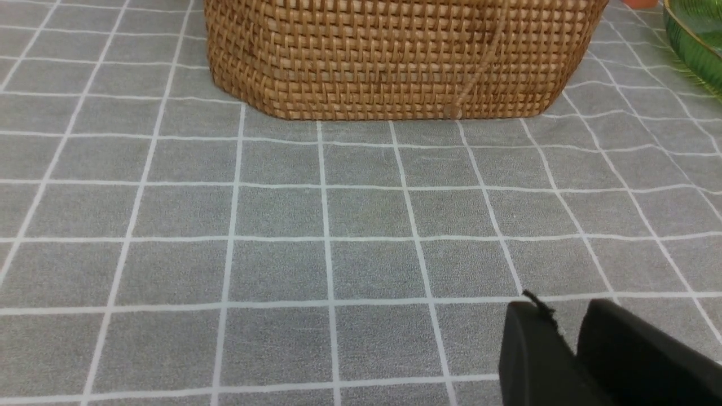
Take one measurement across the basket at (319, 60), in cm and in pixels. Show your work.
Physical size ≈ 25.3 cm
Edges: (208, 60), (580, 60)
Size in pixels = 580 - 208 = 372 px
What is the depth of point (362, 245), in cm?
26.6
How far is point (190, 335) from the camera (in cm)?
21.6
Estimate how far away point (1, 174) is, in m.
0.266
